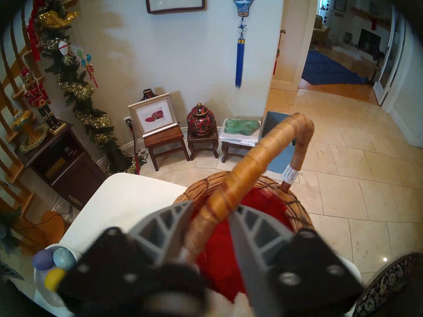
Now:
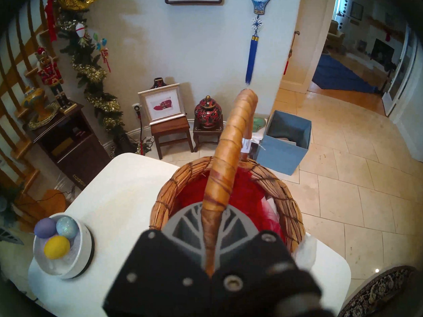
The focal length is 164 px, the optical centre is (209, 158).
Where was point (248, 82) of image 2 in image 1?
[238, 86]
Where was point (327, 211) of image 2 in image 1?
[330, 208]
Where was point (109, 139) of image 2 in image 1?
[102, 155]
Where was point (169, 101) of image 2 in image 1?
[160, 112]
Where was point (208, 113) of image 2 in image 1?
[201, 120]
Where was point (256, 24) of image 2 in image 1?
[241, 26]
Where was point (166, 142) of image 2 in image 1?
[161, 153]
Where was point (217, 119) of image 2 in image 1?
[210, 125]
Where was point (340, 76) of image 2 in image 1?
[329, 70]
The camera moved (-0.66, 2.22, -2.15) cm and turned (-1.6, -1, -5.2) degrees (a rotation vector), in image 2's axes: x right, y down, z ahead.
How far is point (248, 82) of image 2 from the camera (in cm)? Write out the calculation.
Match in image 1: (238, 86)
Lens distortion: small
With the camera's turn undone = (238, 86) rotated by (1.6, 1, 5.2) degrees = (248, 83)
Disparity in y = 83 - 82 = 1 px, too small to triangulate
Depth by eye ≈ 122.8 cm
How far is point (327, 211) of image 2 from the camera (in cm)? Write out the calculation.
Match in image 1: (330, 208)
Lens distortion: too large to triangulate
Depth by eye ≈ 114.0 cm
